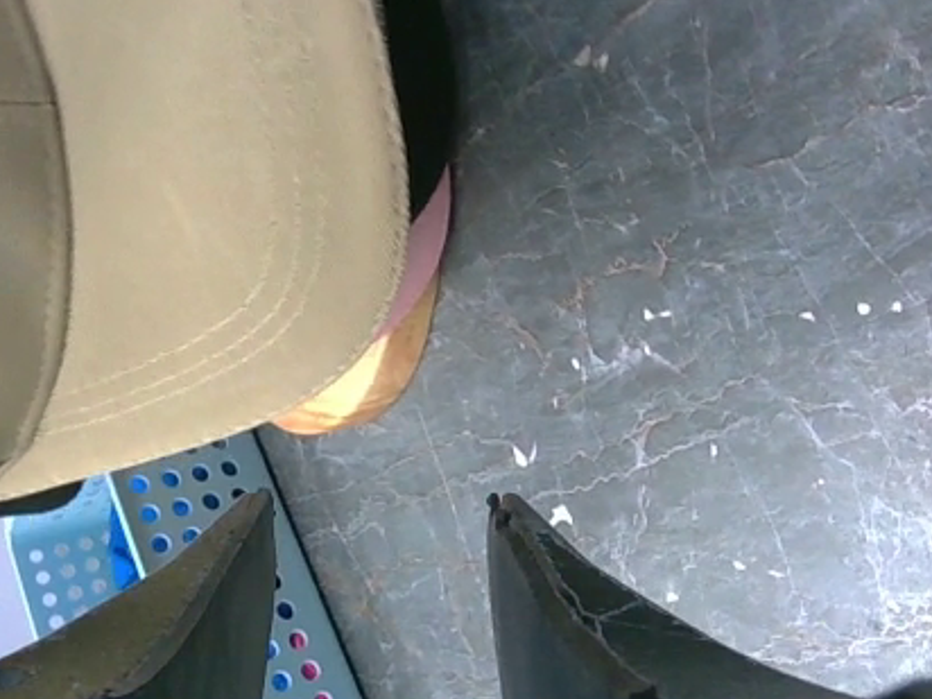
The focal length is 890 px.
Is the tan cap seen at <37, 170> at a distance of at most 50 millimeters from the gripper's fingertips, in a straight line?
nope
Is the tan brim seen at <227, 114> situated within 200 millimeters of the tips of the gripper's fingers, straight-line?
yep
